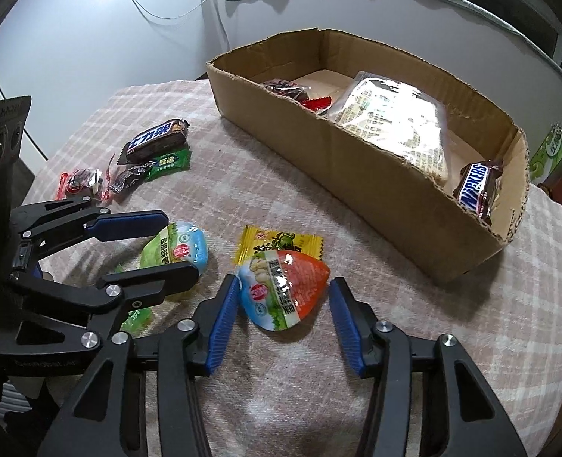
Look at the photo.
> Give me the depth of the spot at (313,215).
About 0.150 m.
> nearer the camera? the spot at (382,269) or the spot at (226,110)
The spot at (382,269), I think.
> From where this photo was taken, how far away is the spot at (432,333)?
Roughly 0.104 m from the viewpoint.
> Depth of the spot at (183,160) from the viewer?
It's about 0.181 m away.
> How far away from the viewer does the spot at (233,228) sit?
I'd estimate 0.150 m.
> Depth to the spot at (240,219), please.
The depth is 0.153 m.
